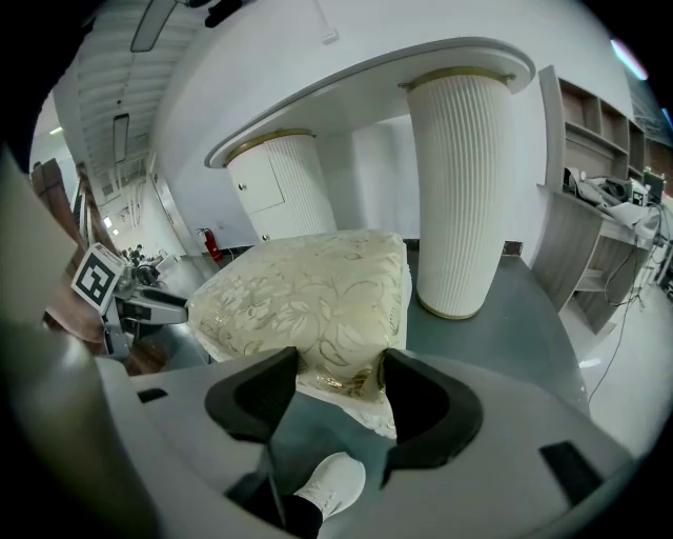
Check whether point <380, 331> lies at a greater depth than point <358, 172>. Write 1 for yes and 0 for no. Answer: 0
Depth estimate for the ribbed pedestal at <463, 190>, please. Report lengths in millimetres. Number only. Answer: 275
